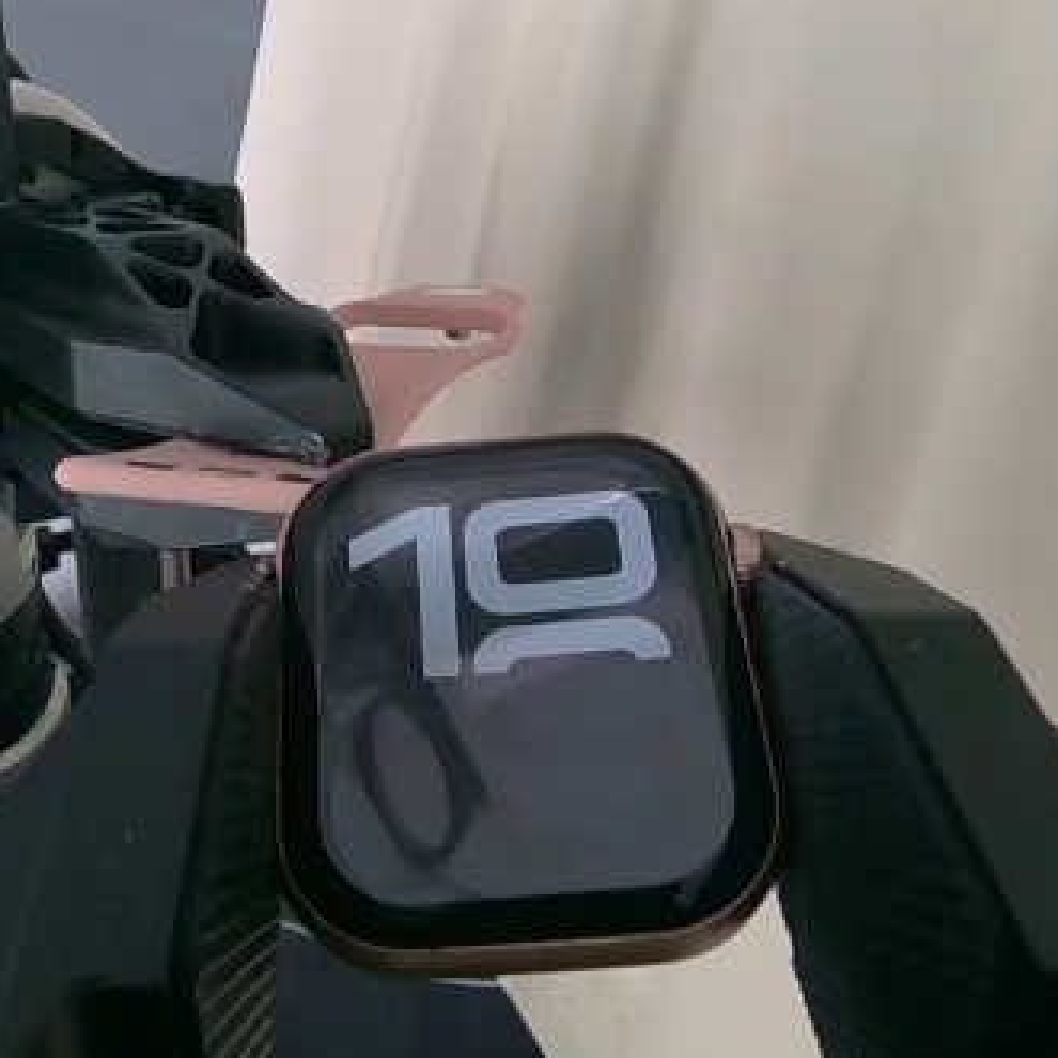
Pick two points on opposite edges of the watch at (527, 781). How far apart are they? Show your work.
True size ~ 3.9 cm
Opposite edges: (507, 441), (538, 969)
Size in pixels = sqrt((538 - 507)**2 + (969 - 441)**2) = 529 px
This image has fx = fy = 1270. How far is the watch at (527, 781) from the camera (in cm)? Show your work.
Depth = focal length * true size / size in pixels = 1270 * 3.9 / 529 = 9.4 cm
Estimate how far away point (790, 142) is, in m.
0.224
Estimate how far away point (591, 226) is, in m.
0.293
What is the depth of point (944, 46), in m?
0.191
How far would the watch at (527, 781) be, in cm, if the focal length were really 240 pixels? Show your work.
Depth = focal length * true size / size in pixels = 240 * 3.9 / 529 = 1.8 cm
